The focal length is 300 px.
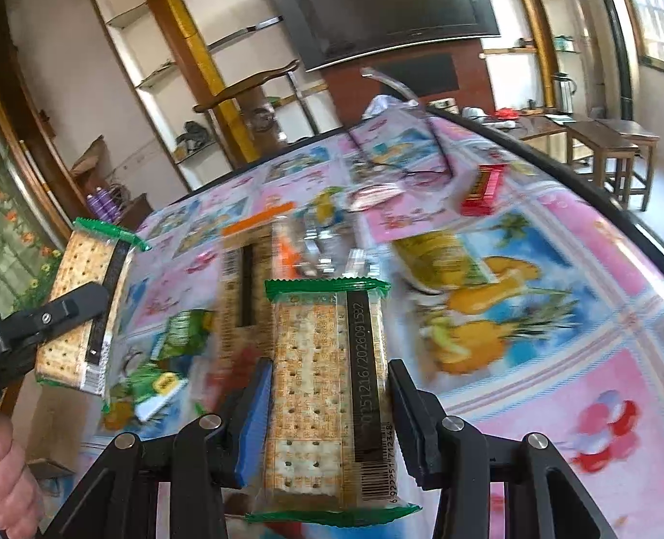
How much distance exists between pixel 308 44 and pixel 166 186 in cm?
117.5

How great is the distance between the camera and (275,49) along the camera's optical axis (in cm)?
126.7

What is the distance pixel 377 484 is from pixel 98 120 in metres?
2.13

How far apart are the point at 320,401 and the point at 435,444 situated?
4.6cm

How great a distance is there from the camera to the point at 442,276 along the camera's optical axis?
0.594 feet

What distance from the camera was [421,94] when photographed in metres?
1.49

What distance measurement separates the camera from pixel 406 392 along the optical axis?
0.09 meters

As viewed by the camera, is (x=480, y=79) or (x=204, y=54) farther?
(x=480, y=79)

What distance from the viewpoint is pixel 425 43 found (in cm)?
126.0

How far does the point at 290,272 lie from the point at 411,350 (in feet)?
0.30

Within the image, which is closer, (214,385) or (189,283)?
(214,385)

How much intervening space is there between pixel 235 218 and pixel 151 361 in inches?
10.13

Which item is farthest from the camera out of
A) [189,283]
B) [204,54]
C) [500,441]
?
[204,54]

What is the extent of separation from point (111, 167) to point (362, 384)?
2.08 meters

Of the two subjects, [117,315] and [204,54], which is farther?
[204,54]

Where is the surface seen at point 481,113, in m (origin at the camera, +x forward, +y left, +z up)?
(1.528, -0.951, 1.011)

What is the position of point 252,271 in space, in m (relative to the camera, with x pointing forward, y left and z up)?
(0.200, 0.055, -0.001)

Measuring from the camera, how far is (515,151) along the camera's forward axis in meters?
0.29

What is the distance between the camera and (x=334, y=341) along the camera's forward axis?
0.12m

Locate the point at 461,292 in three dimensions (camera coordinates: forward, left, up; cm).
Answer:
(18.6, -8.7, -1.5)

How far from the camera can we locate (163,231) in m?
0.56

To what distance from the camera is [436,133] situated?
389 mm

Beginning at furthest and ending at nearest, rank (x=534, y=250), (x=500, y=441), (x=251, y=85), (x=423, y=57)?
(x=423, y=57) > (x=251, y=85) > (x=534, y=250) > (x=500, y=441)
